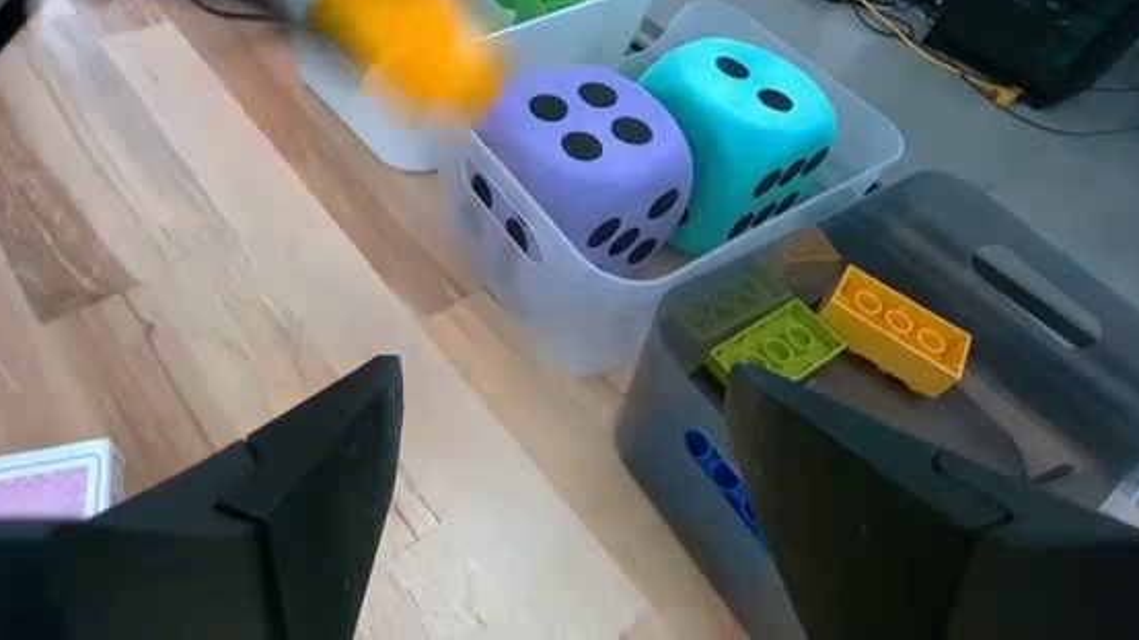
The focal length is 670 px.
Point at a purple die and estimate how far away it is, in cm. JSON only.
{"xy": [578, 132], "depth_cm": 27.4}
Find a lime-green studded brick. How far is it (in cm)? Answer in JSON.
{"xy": [784, 342], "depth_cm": 31.1}
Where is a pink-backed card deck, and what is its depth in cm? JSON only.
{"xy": [44, 484], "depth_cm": 21.9}
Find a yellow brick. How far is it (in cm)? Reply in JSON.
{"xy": [895, 332], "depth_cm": 30.9}
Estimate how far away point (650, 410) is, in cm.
24.1
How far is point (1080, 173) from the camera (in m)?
2.050
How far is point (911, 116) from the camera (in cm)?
211.0
